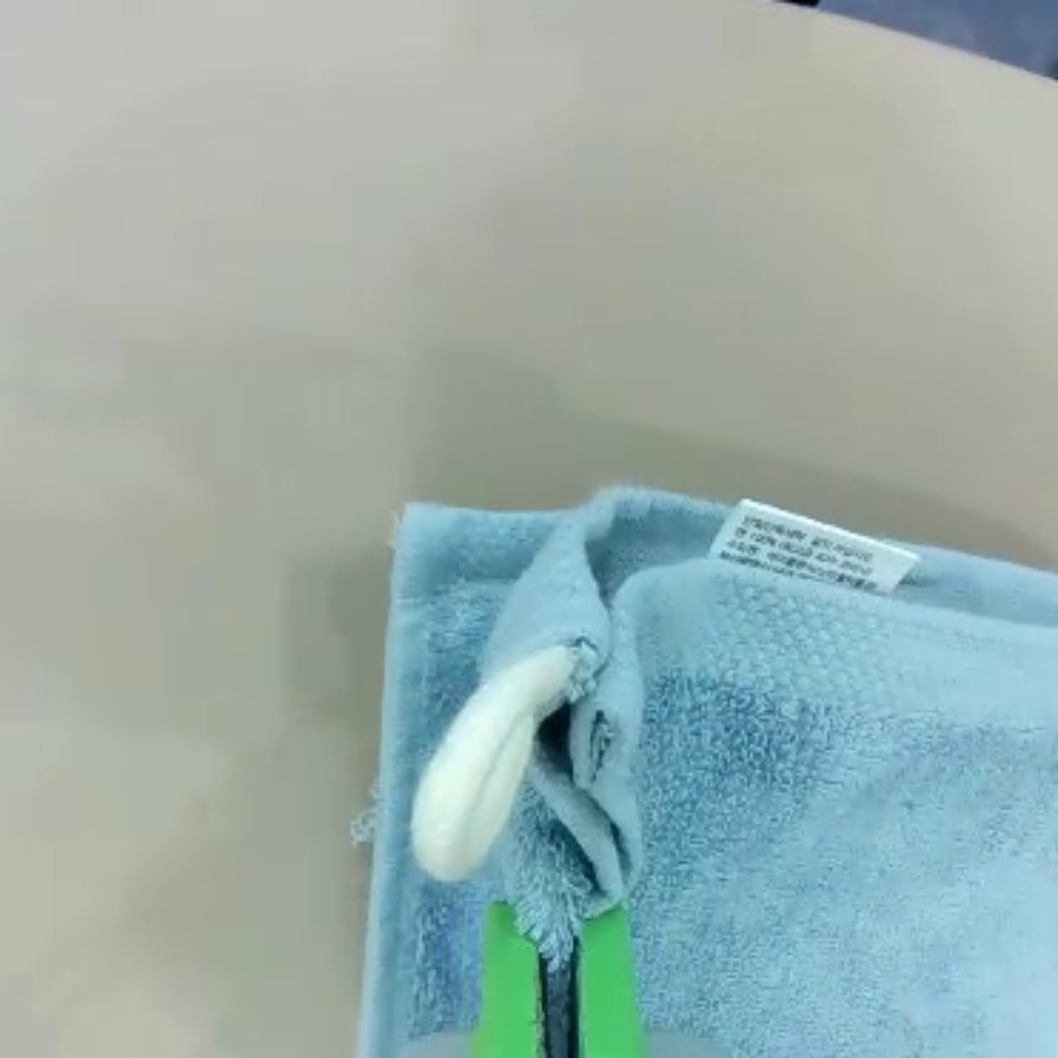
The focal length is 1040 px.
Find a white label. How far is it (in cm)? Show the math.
Pixel: (777, 540)
Edges: (722, 526), (908, 573)
Span in the image = √((908 - 722)² + (573 - 526)²) = 192 px
Real span ≈ 3.5 cm
Distance = focal length · real span / span in the image = 1040 · 3.5 / 192 = 19.0 cm
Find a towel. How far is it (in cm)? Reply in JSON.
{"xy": [854, 802], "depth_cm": 18.6}
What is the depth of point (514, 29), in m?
0.190
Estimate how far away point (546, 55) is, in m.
0.191
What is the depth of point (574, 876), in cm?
13.9
